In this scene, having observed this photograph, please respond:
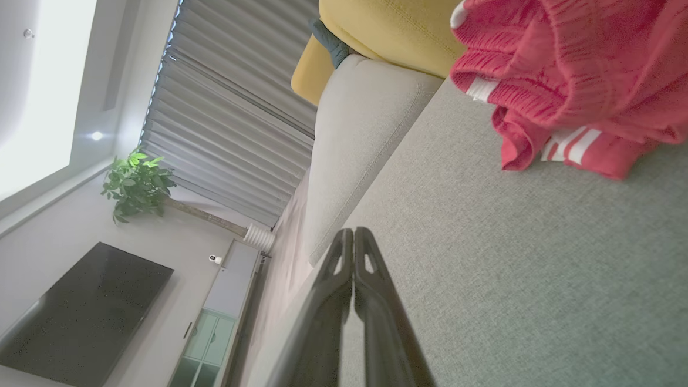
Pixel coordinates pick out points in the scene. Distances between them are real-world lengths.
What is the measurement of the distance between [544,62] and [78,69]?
12.227ft

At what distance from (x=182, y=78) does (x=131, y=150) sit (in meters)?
1.224

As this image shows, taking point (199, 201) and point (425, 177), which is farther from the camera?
point (199, 201)

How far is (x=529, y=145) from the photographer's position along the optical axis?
7.06 inches

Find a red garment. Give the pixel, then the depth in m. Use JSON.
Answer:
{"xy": [585, 61], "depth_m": 0.115}

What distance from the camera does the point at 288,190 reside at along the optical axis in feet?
14.063

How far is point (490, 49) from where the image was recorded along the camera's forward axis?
16.8 centimetres

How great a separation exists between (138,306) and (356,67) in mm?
2627

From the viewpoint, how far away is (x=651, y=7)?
0.106 meters

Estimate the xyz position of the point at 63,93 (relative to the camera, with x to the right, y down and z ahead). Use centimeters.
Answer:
(-254.1, -90.6, 262.6)

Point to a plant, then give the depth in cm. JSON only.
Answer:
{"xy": [136, 182], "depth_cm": 313.6}

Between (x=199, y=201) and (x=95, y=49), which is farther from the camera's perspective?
(x=199, y=201)

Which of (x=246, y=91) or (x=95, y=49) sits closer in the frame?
(x=95, y=49)

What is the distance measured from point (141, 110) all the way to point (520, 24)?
4495 millimetres

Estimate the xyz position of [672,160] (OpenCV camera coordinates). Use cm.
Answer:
(15.3, -1.6, 12.5)

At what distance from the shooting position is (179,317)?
2.609m

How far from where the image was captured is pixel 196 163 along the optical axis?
4.042m

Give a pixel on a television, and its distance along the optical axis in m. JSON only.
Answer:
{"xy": [81, 315], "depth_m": 2.170}

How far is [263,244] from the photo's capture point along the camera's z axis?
11.913 ft

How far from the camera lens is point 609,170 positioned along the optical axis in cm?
13.8
